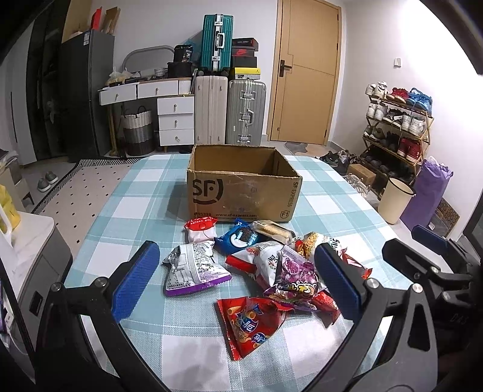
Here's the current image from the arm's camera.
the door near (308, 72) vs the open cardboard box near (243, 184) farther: door
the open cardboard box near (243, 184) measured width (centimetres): 20.3
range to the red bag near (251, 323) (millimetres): 163
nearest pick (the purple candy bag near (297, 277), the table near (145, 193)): purple candy bag
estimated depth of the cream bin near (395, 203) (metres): 0.967
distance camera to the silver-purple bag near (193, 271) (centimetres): 21.6
